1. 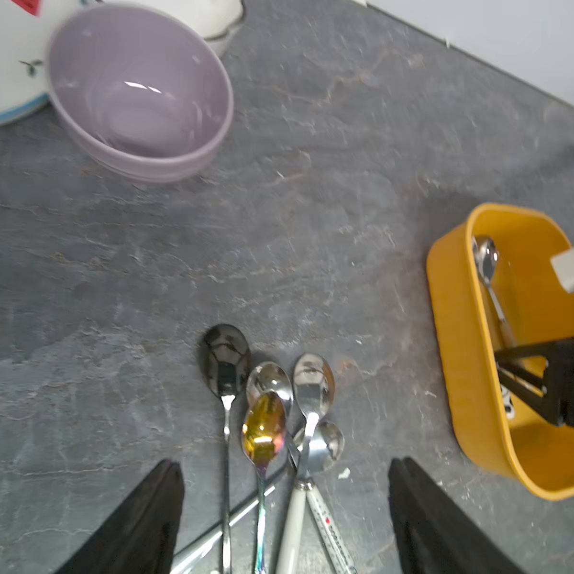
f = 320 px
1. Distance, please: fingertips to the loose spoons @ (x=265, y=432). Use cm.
14.6cm in a straight line.
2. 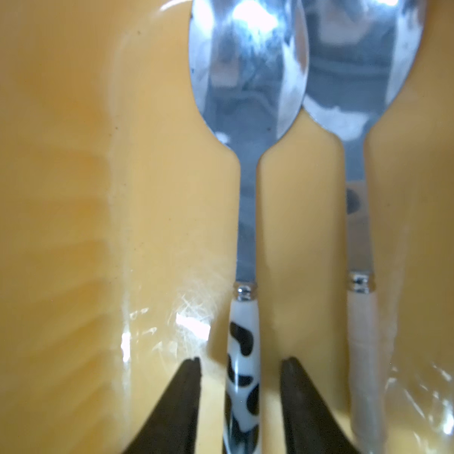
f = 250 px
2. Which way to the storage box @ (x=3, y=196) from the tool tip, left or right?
I'd say left.
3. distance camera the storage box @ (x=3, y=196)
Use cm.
Depth: 6.9cm.
